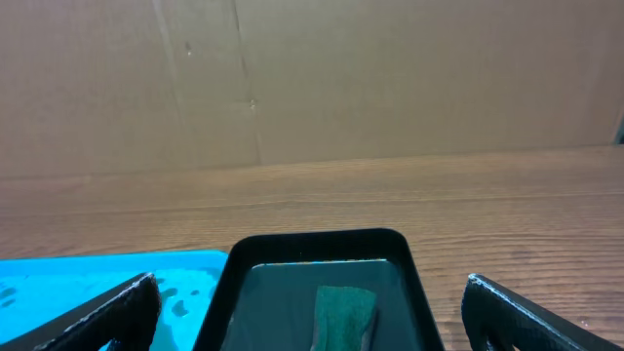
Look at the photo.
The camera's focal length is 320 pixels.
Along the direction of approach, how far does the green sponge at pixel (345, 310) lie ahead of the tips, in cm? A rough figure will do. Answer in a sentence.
The approach-axis offset between the TCP and the green sponge at pixel (345, 310) is 14cm.
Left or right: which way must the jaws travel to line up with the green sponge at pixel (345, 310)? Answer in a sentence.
With respect to the fingers, the green sponge at pixel (345, 310) is located on the right.
